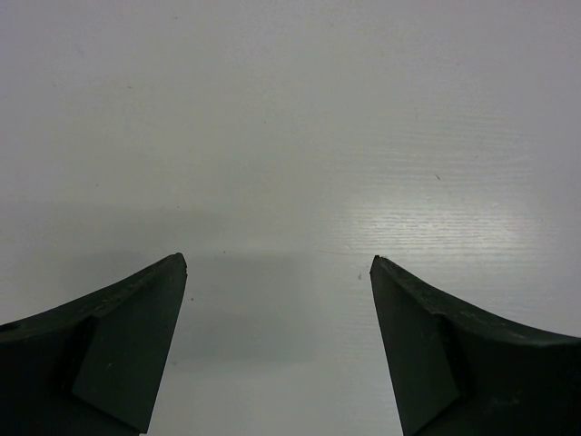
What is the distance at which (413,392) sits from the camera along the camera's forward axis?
0.100m

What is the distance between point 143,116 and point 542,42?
1.010 feet

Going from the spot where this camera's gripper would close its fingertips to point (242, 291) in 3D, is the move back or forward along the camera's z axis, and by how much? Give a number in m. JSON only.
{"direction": "forward", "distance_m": 0.109}

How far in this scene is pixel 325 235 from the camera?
0.855 ft

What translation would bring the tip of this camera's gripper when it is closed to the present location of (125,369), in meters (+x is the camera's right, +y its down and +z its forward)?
(-0.039, 0.023, -0.053)

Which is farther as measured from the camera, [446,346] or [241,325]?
[241,325]

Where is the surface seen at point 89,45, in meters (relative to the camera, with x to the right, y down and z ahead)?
(-0.155, -0.131, 0.267)

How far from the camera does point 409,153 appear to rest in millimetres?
264

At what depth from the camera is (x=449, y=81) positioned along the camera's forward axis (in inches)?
10.53

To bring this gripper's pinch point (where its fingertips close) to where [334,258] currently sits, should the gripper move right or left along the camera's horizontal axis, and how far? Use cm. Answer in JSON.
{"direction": "right", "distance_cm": 3.6}

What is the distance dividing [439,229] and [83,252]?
0.862 ft

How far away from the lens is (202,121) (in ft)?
0.867

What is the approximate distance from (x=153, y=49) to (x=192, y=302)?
0.192 m

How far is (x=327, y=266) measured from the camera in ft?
0.851

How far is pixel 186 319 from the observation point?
0.841 feet

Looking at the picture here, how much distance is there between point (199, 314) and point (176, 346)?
28 millimetres

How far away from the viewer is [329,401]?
0.255m

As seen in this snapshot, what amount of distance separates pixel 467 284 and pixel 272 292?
0.143 metres

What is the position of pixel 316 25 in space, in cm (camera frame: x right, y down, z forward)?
(1.7, -14.7, 26.9)

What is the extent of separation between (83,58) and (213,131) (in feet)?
0.374

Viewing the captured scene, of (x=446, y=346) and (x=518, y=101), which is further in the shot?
(x=518, y=101)

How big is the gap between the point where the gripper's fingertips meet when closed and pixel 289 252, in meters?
0.111

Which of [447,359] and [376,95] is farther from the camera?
[376,95]

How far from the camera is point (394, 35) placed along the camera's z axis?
26.9 cm

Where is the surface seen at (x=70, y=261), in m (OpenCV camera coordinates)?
(-0.164, 0.031, 0.258)
